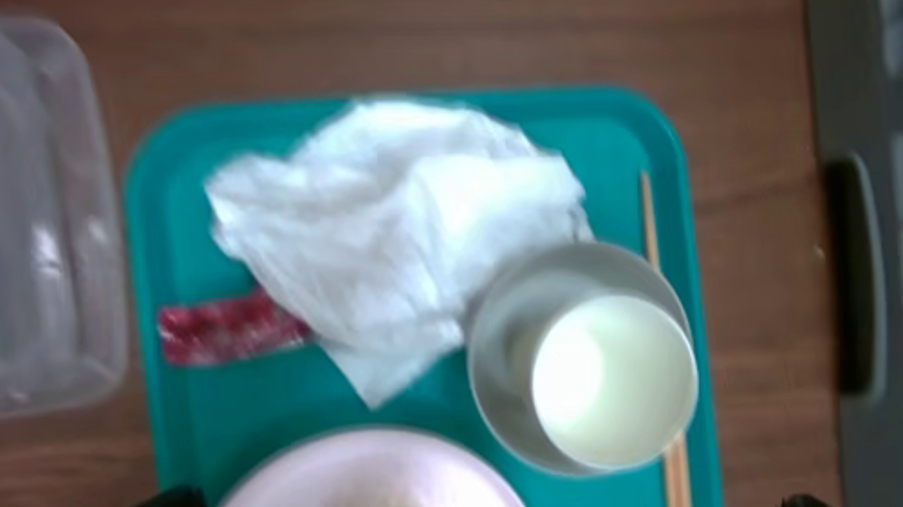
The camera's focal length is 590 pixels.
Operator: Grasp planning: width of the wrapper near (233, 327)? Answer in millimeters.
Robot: Probably around 29 mm.
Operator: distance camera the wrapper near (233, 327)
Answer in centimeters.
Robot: About 29.6 cm from the camera.
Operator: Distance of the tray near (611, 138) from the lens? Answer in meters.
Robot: 0.346 m.
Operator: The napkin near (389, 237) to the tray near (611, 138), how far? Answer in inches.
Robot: ~5.6 in
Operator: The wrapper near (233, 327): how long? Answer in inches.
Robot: 2.6 in, roughly.
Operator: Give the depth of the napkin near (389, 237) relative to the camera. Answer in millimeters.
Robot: 313 mm from the camera.
